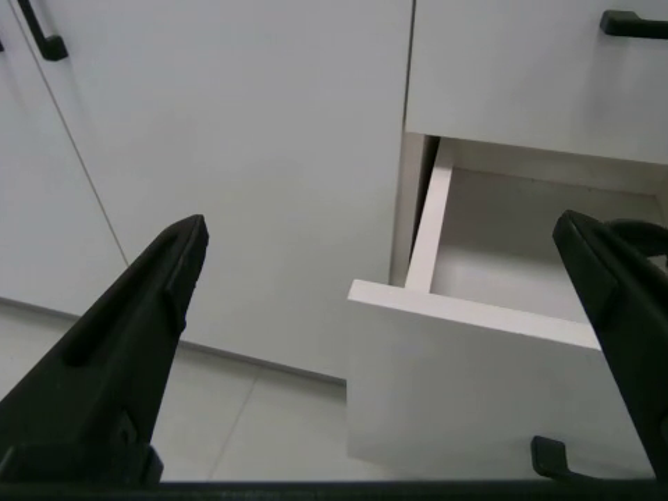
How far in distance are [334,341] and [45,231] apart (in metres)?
0.454

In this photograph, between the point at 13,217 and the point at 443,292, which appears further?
the point at 13,217

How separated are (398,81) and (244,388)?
588 millimetres

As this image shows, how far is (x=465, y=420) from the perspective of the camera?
0.333m

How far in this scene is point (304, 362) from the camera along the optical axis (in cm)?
69.6

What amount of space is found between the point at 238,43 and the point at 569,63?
0.920ft

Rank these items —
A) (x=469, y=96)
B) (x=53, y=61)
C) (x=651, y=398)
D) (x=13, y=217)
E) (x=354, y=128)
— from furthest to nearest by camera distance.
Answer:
(x=13, y=217) → (x=53, y=61) → (x=354, y=128) → (x=469, y=96) → (x=651, y=398)

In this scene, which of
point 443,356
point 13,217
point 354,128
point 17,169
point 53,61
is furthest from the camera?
point 13,217

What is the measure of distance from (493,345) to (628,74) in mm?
242

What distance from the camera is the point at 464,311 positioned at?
0.271 metres

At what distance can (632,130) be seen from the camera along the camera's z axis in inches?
14.24

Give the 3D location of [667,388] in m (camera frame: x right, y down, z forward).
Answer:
(0.063, 0.026, 0.081)

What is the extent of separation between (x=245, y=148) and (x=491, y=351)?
1.078 feet

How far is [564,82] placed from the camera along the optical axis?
13.99 inches

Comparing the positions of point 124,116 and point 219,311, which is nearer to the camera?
point 124,116

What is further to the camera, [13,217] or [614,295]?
[13,217]

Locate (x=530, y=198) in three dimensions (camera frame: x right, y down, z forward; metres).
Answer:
(0.270, -0.071, 0.611)

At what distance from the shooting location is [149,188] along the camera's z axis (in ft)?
1.834

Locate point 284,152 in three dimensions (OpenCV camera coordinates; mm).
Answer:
(-51, -101, 470)

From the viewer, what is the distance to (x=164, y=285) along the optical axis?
101 millimetres

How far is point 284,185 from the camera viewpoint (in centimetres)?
49.7

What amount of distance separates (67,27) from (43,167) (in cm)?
20.8

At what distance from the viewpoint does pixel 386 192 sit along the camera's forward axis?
18.37 inches
